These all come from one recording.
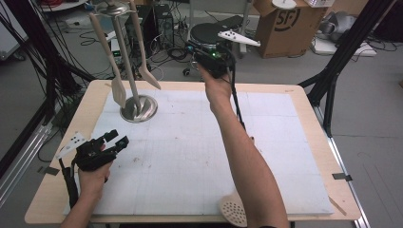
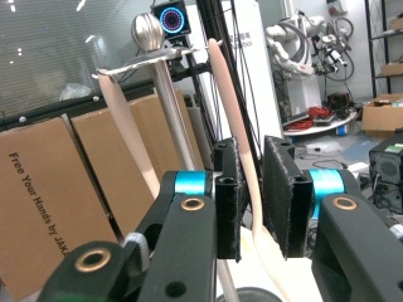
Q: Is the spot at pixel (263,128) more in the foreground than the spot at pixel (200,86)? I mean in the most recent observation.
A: no
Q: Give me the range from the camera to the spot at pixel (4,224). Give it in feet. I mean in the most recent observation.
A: about 5.2 feet
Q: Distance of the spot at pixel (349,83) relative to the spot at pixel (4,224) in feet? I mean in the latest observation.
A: about 11.0 feet
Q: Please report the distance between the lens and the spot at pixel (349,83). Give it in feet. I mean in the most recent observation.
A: about 9.9 feet
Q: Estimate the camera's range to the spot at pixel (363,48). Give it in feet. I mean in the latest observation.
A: about 9.0 feet
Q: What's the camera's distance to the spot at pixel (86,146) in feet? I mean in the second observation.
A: about 5.7 feet
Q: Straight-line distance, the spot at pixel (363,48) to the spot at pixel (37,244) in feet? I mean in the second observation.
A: about 10.8 feet
